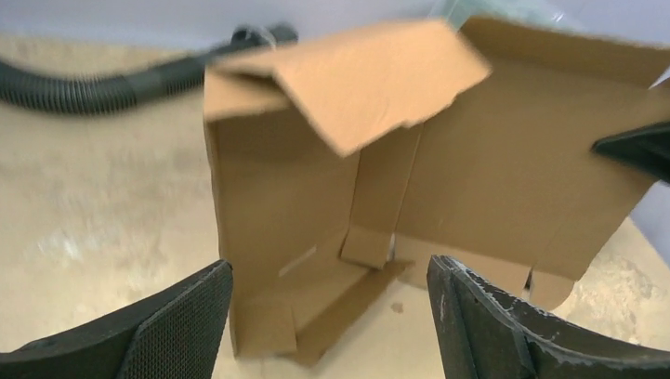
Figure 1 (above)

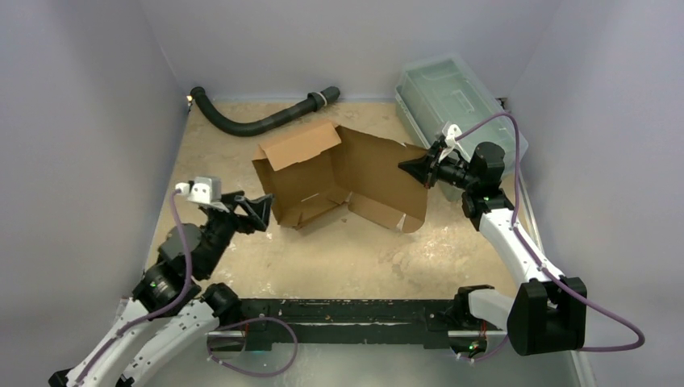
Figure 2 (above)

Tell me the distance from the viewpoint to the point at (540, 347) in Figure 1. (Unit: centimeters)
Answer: The point at (540, 347) in Figure 1 sits about 7.1cm away.
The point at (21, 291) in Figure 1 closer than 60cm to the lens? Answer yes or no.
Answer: yes
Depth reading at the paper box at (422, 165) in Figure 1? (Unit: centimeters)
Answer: It's about 44.3cm away.
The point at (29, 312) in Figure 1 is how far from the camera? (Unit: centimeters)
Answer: It's 36.7cm away.
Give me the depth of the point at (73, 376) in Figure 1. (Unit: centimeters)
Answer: Somewhere near 6.8cm.
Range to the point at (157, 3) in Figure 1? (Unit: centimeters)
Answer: Estimated at 61.8cm.
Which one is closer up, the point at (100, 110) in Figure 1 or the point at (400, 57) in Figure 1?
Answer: the point at (400, 57) in Figure 1
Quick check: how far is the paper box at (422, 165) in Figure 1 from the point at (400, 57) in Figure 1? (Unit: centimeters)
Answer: I get 19.7cm.
